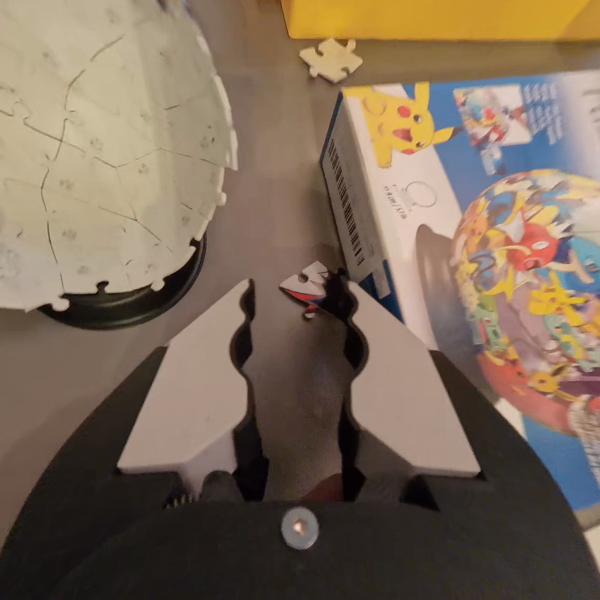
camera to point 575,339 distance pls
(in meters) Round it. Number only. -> 0.13
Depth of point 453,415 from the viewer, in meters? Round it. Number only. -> 0.07
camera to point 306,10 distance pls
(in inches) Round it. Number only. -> 8
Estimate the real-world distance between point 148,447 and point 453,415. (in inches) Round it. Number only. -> 3
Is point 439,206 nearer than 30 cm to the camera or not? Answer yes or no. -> Yes
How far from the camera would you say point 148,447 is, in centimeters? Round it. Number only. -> 6
